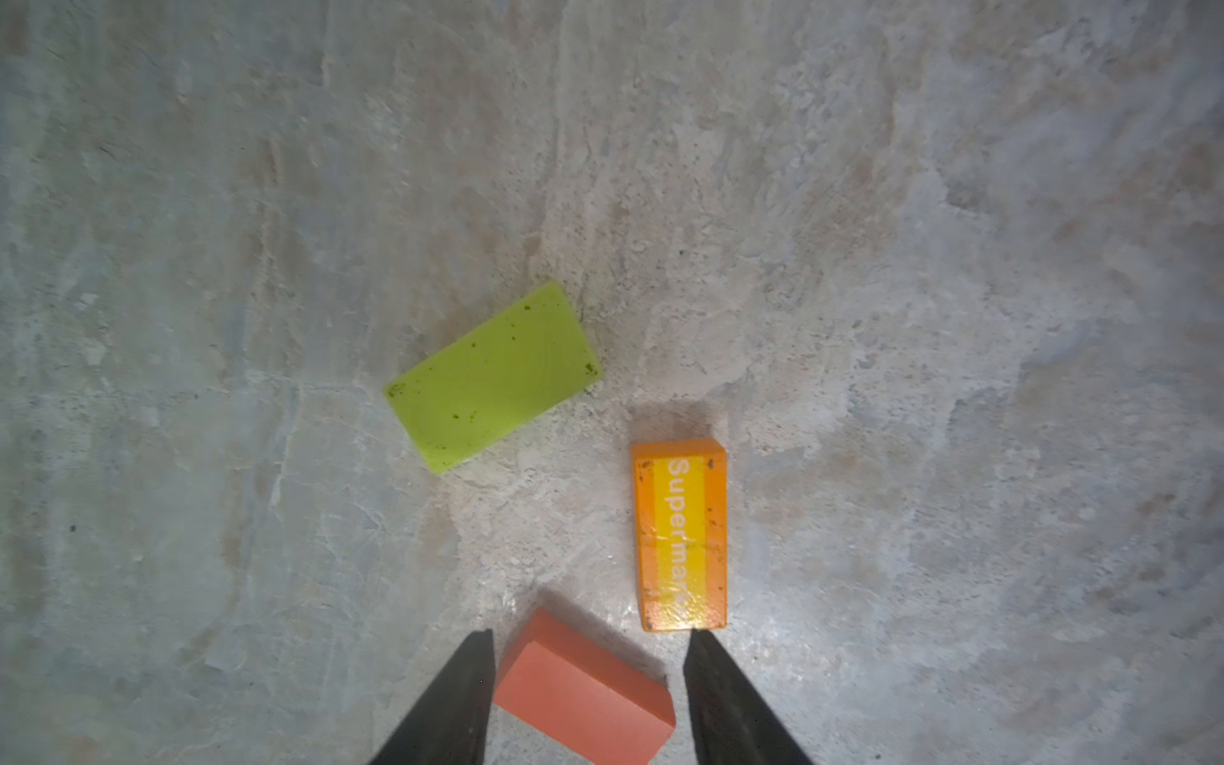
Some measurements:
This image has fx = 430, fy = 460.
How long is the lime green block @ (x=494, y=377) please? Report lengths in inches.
2.4 inches
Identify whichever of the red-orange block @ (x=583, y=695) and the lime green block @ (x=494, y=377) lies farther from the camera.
the red-orange block
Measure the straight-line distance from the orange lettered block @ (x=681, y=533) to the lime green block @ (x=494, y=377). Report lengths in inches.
2.9 inches
